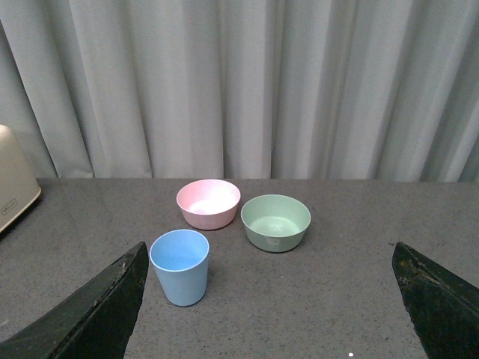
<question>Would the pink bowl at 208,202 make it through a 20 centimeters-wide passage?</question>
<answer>yes</answer>
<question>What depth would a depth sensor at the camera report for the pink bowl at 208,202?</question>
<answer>Approximately 61.8 centimeters.</answer>
